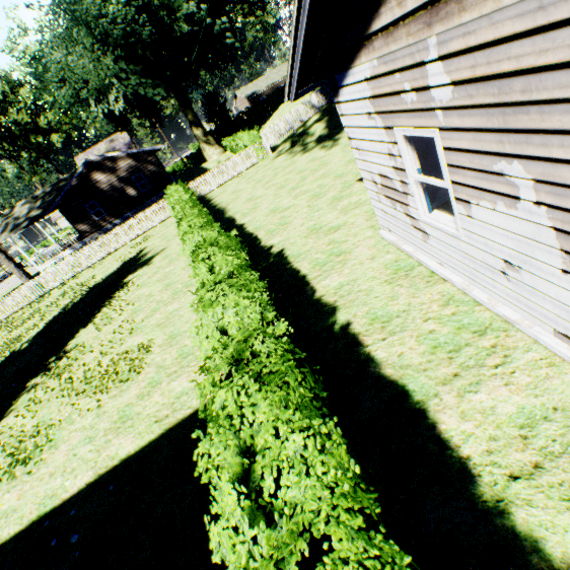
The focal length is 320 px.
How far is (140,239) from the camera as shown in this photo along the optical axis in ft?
74.0

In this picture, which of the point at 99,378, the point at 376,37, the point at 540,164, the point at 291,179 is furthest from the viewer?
the point at 291,179

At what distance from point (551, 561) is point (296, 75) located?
7105 millimetres

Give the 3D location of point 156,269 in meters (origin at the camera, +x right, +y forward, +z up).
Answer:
(-5.91, 14.72, 0.73)

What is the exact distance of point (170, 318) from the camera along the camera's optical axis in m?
9.72

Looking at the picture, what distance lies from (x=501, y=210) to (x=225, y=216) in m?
14.2

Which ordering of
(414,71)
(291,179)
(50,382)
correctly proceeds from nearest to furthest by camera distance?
(414,71) < (50,382) < (291,179)

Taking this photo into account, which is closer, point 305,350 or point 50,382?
point 305,350

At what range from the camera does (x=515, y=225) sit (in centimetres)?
352

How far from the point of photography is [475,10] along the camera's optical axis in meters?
2.63

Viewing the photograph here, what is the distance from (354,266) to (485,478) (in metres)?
4.72

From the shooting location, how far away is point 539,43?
2.32m

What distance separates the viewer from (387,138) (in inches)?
201

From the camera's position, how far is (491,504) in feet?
10.3

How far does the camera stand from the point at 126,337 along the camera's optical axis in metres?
10.2

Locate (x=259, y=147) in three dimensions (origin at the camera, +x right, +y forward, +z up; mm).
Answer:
(-1962, 23985, 10282)

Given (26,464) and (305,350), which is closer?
(305,350)

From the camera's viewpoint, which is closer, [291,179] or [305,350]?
[305,350]

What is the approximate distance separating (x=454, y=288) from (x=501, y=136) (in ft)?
9.64

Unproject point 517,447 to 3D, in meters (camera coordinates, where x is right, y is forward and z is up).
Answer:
(2.36, 3.41, -1.65)

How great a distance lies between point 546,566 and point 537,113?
3.62 meters

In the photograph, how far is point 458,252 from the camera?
4938 millimetres

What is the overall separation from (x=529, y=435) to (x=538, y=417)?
0.77ft
